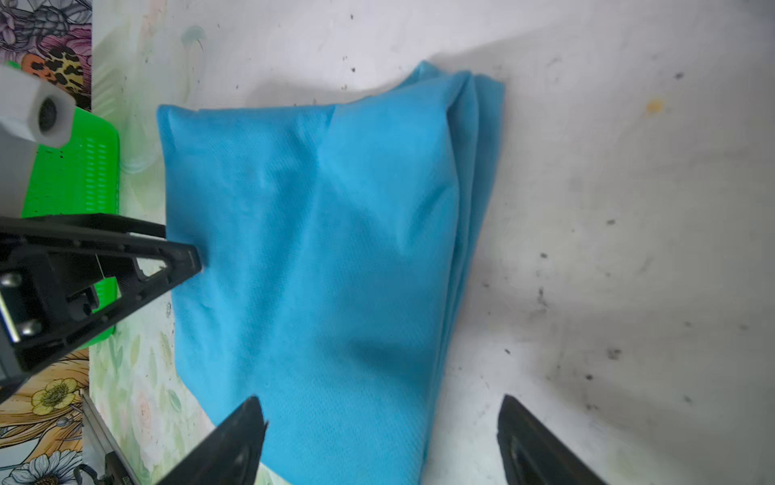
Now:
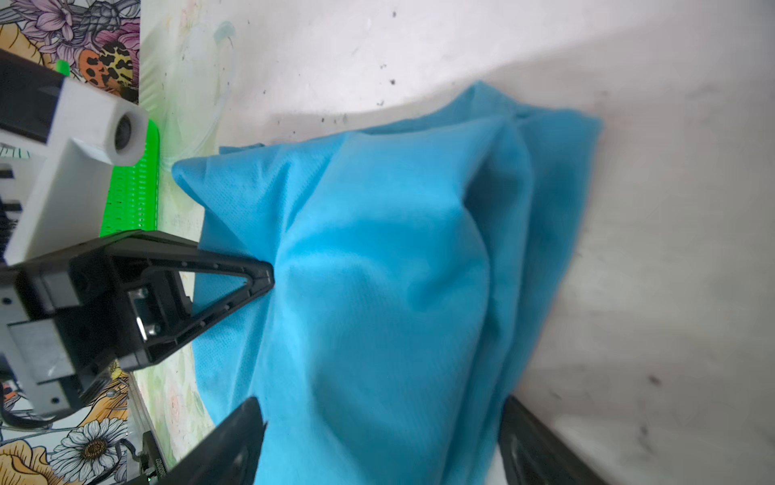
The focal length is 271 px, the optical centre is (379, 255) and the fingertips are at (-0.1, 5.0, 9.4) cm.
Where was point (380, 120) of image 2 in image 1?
[346, 99]
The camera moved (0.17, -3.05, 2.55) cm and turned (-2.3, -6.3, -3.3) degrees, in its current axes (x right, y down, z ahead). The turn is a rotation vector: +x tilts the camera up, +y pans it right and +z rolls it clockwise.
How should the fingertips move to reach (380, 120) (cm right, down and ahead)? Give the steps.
Match in image 1: (346, 99)
Lens distortion: small, but non-square pixels can throw off triangulation
Depth ≈ 12.9 cm
Right of the camera ≈ 0.0 cm
Down from the camera ≈ -6.1 cm
From the fingertips = (right, down, depth) − fingertips = (0.0, -6.1, 12.9) − (-0.1, 5.0, 9.4) = (0.1, -11.1, 3.5) cm
Between the fingers? no
